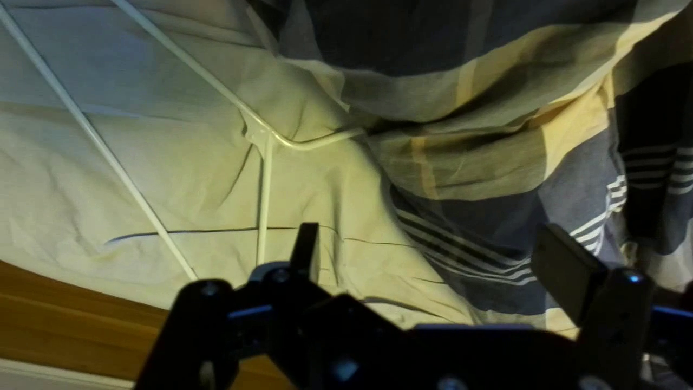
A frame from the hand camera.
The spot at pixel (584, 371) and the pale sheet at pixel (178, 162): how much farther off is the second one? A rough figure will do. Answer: Approximately 26 cm.
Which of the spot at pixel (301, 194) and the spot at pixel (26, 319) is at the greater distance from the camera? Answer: The more distant is the spot at pixel (26, 319).
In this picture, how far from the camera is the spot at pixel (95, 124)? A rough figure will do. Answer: That's 31 cm.
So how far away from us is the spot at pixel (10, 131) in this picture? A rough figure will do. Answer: Estimated at 30 cm.
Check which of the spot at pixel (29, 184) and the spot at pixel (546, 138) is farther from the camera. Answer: It would be the spot at pixel (29, 184).
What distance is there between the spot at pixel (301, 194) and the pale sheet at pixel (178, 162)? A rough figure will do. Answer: Around 11 cm, point to point.
